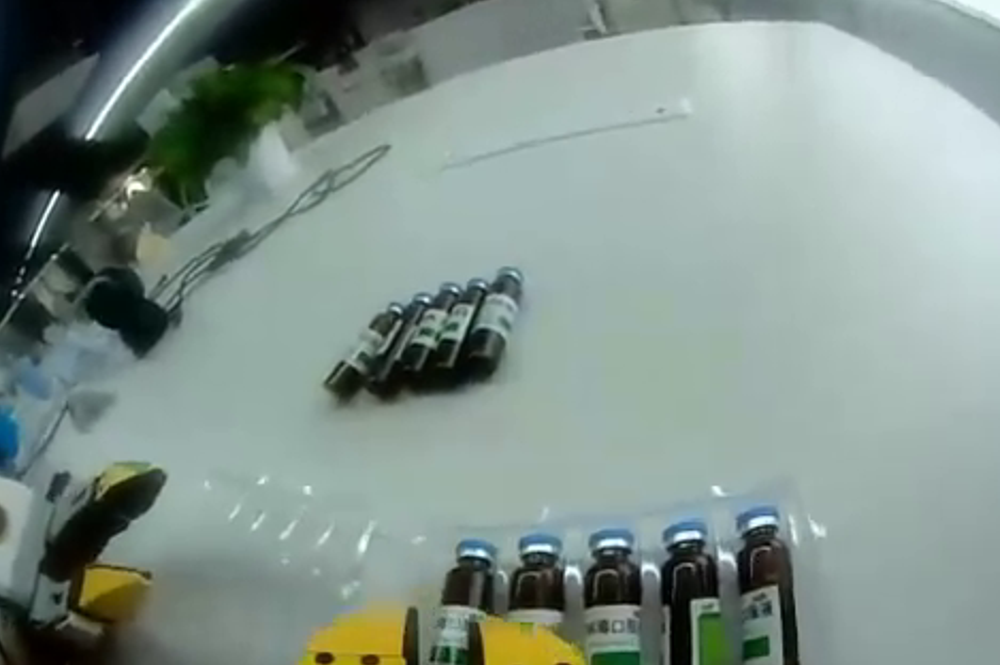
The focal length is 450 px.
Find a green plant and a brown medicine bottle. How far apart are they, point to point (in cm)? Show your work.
Green plant: at (233, 101), depth ≈ 59.6 cm
Brown medicine bottle: at (352, 371), depth ≈ 25.1 cm
Offset in the image plane ≈ 60.7 cm
Depth offset = 59.6 - 25.1 = 34.5 cm
Straight-line distance = √(offset in the image plane² + depth offset²) = √(60.7² + 34.5²) = 69.8 cm
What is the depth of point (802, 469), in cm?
12.6
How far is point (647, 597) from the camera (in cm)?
12.8
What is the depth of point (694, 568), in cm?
11.6
